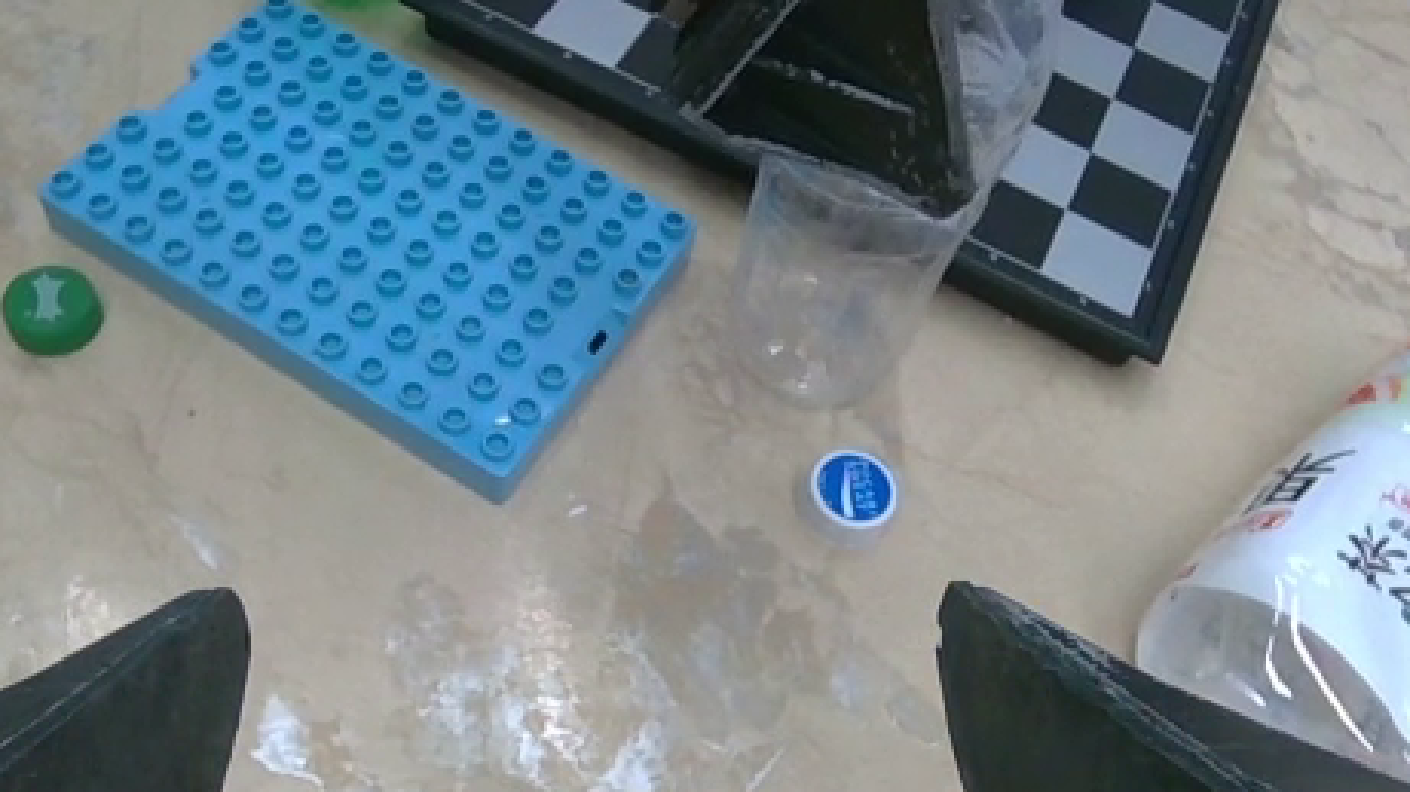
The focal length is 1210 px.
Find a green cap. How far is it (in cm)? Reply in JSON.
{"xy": [56, 313], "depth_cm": 38.5}
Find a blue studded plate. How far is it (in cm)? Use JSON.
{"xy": [414, 255], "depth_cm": 40.3}
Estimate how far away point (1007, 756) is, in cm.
12.3
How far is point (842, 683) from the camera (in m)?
0.372
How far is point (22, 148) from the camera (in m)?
0.430
